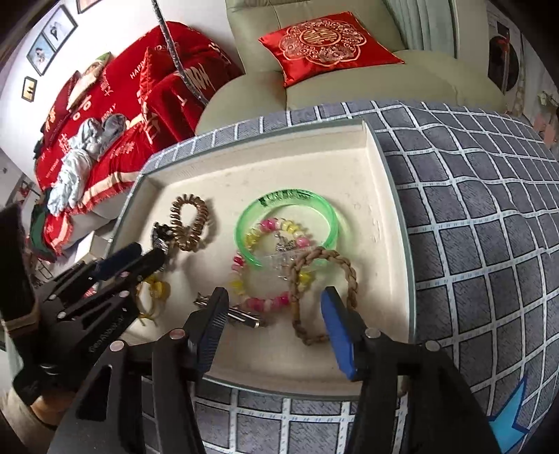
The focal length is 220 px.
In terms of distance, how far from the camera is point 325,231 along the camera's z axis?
6.36 inches

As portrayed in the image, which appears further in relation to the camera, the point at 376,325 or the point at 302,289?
the point at 302,289

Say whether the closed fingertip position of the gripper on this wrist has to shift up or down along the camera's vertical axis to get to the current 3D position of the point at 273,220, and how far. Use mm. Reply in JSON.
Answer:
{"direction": "up", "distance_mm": 51}

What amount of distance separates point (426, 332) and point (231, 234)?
17.4 cm

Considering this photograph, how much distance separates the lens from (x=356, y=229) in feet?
0.507

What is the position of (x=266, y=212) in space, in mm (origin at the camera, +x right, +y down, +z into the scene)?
(-6, -22, 180)

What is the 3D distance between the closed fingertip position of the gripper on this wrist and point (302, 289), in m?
0.024

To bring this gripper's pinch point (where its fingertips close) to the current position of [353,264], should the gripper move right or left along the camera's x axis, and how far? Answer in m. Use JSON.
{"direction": "right", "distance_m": 0.055}

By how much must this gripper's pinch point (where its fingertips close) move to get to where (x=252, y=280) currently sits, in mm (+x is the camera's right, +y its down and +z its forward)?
(-17, -5, 29)

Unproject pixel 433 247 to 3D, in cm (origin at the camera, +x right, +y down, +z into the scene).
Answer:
(11.8, 0.7, 12.8)

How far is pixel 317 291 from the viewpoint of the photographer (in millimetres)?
143

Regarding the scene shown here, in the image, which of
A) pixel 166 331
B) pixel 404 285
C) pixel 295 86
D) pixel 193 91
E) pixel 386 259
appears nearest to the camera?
pixel 404 285

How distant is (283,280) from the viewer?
0.496ft

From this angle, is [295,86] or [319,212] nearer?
[319,212]

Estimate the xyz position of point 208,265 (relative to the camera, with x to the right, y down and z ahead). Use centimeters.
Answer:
(-5.7, 2.3, 18.2)

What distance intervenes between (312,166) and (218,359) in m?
0.189

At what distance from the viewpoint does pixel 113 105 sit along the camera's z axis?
94.3cm

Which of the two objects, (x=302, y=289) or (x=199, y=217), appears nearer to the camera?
(x=302, y=289)

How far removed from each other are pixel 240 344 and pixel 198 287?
0.207 feet

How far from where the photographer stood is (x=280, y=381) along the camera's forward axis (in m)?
0.114

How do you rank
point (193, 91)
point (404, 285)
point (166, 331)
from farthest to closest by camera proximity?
point (193, 91), point (166, 331), point (404, 285)

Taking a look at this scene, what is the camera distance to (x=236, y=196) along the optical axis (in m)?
0.211

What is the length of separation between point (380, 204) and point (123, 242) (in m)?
0.286

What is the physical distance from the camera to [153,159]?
342mm

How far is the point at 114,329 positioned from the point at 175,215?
0.129 meters

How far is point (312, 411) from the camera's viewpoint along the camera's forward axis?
0.105 metres

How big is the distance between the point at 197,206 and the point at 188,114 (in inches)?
23.62
